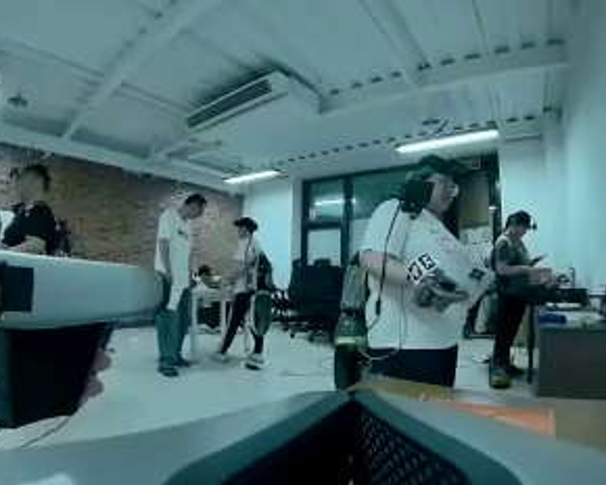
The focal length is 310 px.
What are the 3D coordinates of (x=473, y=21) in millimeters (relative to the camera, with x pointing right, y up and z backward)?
(1214, 1678, -1864)

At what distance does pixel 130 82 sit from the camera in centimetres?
303.2

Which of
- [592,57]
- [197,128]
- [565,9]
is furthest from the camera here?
[197,128]

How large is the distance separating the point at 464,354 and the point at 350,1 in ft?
11.05

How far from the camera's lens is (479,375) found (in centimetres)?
232.5

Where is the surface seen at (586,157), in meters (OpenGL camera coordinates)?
(2.082, 0.654, -1.748)

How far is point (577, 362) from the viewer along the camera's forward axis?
109.4 centimetres

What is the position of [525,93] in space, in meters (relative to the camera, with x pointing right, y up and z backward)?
(2.246, 1.582, -2.587)

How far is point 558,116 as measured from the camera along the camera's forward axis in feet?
8.85

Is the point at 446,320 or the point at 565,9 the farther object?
the point at 565,9

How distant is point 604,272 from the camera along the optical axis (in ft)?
4.66

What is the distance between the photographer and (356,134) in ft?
13.41

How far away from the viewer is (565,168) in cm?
255.8

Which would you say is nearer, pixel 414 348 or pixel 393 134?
pixel 414 348

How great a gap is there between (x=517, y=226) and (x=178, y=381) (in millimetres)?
3247

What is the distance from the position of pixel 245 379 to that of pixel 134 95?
316.9 cm

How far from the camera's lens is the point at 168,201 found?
5.15 m

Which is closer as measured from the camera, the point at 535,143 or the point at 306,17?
the point at 306,17

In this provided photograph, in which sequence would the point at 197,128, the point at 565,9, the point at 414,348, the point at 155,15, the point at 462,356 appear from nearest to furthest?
the point at 414,348 < the point at 565,9 < the point at 155,15 < the point at 462,356 < the point at 197,128

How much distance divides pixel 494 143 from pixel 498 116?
441mm

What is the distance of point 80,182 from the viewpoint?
4.22 meters

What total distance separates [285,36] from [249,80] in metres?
0.78

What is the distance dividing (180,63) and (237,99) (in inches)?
25.82
